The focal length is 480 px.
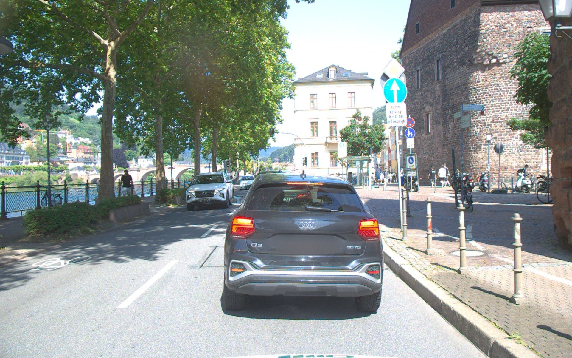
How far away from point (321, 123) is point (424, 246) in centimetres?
6089

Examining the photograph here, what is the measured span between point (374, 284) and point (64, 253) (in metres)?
7.86

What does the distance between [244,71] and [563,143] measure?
22.5 meters

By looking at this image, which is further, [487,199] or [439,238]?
[487,199]

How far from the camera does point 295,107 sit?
6946 centimetres

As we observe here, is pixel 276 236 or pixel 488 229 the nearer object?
pixel 276 236

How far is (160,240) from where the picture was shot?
11.5 m

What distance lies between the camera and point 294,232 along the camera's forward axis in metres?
4.86

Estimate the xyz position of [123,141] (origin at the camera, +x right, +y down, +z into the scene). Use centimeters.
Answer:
(-1330, -262, 3830)

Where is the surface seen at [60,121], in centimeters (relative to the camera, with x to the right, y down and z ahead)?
(-1082, -245, 2264)

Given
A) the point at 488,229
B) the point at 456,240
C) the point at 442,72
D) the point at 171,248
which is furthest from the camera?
the point at 442,72

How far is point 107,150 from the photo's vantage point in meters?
18.7

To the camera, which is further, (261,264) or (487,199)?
(487,199)

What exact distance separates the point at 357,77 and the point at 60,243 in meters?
60.4

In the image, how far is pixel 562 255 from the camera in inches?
289

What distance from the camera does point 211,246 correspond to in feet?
32.8

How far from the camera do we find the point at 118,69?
22.7 m

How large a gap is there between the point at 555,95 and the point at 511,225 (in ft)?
13.6

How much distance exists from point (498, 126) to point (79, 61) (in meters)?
31.4

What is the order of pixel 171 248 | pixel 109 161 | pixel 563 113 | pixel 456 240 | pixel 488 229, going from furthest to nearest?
1. pixel 109 161
2. pixel 488 229
3. pixel 171 248
4. pixel 456 240
5. pixel 563 113

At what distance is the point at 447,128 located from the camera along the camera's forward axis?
146ft

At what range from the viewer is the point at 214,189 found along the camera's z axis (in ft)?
72.1

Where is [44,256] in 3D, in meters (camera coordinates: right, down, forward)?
(-5.20, 1.61, 10.14)
